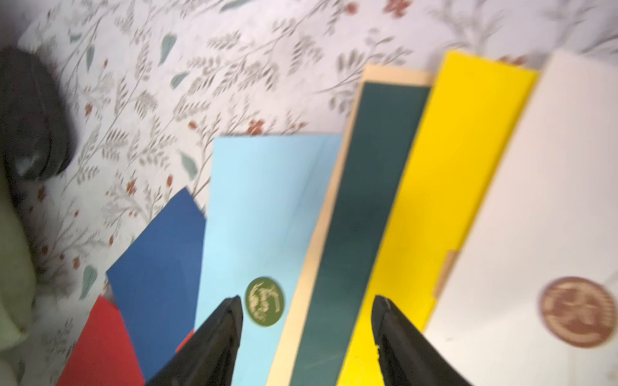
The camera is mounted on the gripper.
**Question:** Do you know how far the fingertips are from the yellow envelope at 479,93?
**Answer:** Approximately 0.145 m.

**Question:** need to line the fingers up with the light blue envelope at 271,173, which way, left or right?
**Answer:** Left.

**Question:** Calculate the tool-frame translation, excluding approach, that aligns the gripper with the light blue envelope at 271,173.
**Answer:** 0.028 m left, 0.024 m up.

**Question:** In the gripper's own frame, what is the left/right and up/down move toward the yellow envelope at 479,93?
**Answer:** 0.098 m right, 0.079 m up.

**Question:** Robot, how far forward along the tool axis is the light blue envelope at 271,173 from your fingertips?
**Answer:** Approximately 0.090 m.

